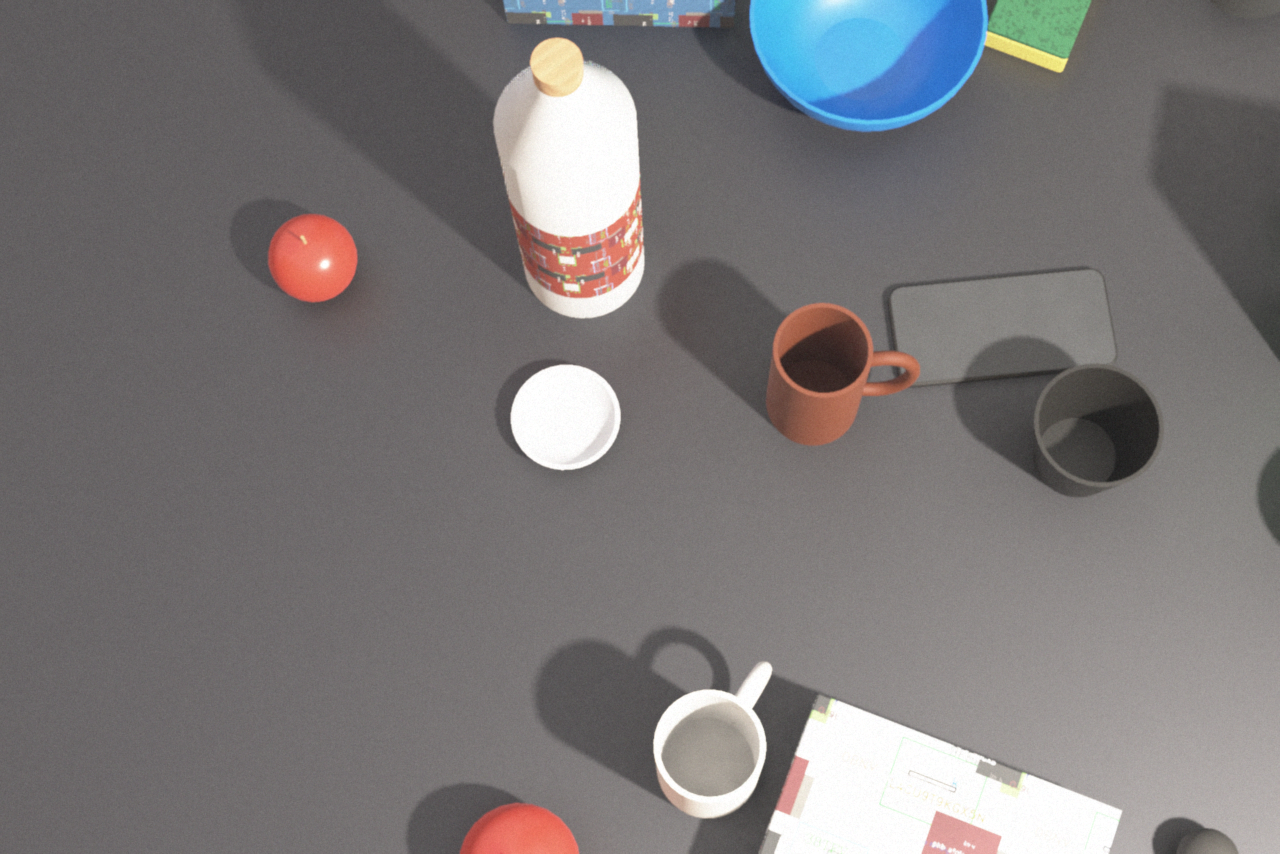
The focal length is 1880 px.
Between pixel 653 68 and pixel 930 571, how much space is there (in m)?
0.43

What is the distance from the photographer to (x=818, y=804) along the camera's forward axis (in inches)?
47.56

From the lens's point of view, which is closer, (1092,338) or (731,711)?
(731,711)

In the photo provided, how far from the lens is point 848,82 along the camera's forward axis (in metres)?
1.41

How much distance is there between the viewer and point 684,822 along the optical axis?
1.26 metres

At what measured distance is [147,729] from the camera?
50.79 inches

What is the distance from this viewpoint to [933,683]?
128.7 cm

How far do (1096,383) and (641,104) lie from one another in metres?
0.40

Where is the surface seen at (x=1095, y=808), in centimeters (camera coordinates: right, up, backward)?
(29.1, -24.4, -120.3)

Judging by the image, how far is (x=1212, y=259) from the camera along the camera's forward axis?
4.495ft

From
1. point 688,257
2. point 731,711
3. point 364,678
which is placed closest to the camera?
point 731,711

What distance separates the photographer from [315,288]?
1335mm

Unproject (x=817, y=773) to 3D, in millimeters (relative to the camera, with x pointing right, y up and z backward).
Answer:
(114, -223, -1214)

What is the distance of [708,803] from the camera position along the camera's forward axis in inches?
45.85

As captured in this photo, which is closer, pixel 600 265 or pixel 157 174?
pixel 600 265

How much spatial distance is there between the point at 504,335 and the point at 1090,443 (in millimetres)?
425

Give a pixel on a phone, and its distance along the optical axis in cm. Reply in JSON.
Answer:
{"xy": [1003, 326], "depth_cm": 135.0}

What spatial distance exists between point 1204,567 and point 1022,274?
9.61 inches

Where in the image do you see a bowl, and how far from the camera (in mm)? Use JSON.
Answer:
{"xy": [565, 417], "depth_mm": 1343}
